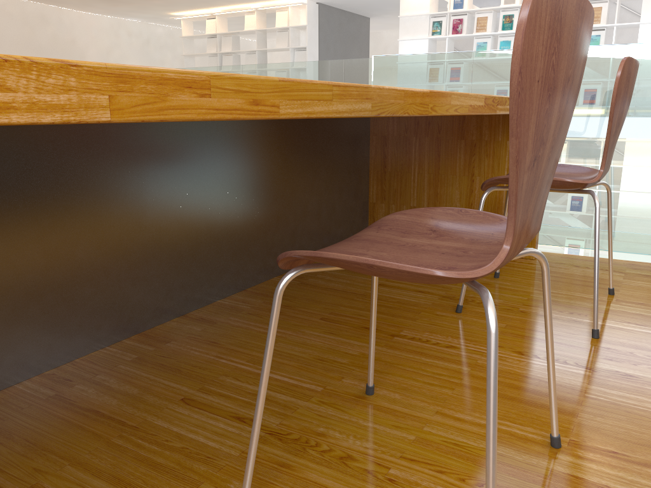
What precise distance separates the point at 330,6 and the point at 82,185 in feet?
30.9

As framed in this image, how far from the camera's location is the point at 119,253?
1392 mm

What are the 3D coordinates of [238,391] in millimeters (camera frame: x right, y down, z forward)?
(-180, 306, 1172)

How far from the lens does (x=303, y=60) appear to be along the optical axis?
950 centimetres

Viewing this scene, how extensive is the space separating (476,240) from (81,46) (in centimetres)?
1122

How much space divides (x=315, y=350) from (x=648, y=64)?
1.61 m

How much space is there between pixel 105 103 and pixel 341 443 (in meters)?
0.73

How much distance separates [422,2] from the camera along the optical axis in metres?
8.20

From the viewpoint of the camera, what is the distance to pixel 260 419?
797mm

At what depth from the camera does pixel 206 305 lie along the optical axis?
169cm

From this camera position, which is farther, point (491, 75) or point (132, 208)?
point (491, 75)

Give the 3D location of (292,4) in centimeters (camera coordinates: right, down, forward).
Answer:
(-53, -391, 920)

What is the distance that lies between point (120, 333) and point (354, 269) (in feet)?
3.11

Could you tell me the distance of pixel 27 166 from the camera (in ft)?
3.83

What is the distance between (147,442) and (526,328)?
1.00 metres

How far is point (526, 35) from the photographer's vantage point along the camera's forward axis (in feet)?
1.68

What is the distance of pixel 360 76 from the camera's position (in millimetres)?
7752

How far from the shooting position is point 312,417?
107cm

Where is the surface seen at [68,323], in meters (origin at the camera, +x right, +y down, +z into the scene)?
(-0.59, 0.18, 1.29)

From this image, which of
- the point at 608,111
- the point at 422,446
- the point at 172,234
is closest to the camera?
the point at 422,446

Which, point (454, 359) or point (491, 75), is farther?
point (491, 75)

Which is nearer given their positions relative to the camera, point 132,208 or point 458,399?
point 458,399

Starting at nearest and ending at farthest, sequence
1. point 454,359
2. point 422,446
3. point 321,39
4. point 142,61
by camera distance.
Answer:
point 422,446 → point 454,359 → point 321,39 → point 142,61
